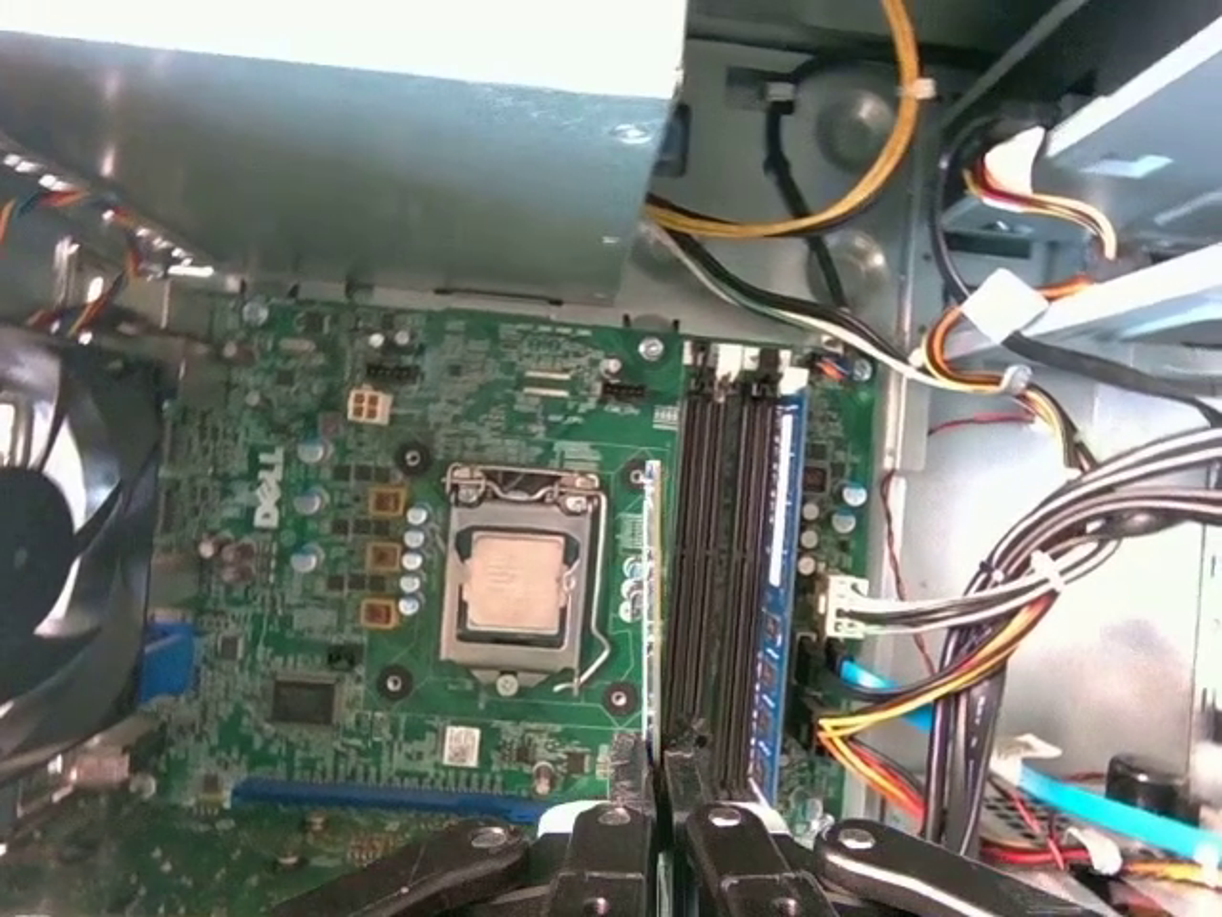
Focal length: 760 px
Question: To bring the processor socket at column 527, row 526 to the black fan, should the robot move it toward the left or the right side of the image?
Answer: Left.

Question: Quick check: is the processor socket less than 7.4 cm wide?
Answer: Yep.

